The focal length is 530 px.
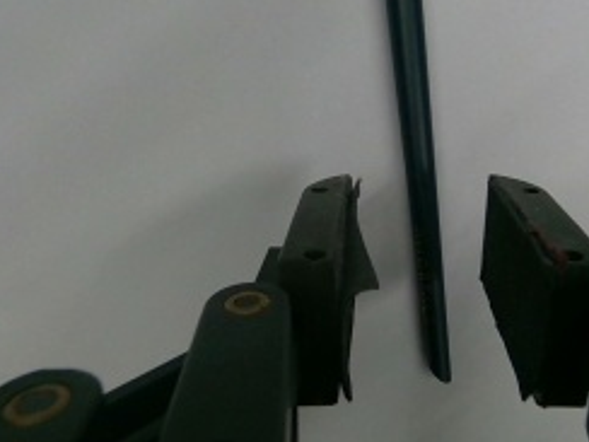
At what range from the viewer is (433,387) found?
0.417 feet

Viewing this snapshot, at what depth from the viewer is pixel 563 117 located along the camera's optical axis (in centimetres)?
11.7

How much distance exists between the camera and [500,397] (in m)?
0.126

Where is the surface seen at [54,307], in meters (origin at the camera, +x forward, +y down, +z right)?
(0.129, 0.020, -0.054)

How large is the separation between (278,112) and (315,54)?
0.016m

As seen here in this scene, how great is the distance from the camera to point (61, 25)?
0.121 meters

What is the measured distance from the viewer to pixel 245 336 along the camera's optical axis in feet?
0.212

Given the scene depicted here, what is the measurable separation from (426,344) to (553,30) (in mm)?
81

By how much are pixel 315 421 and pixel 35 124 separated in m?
0.094

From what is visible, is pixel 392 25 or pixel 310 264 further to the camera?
pixel 392 25

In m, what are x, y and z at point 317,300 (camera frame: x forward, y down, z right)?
(0.073, 0.011, 0.003)

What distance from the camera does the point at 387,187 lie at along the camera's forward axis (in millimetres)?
121

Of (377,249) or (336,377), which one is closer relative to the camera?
(336,377)

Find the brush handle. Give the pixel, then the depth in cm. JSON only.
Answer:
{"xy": [413, 146], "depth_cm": 11.6}

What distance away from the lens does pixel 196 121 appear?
12.2cm

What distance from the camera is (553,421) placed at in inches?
4.99

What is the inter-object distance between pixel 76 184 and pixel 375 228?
6.8 cm
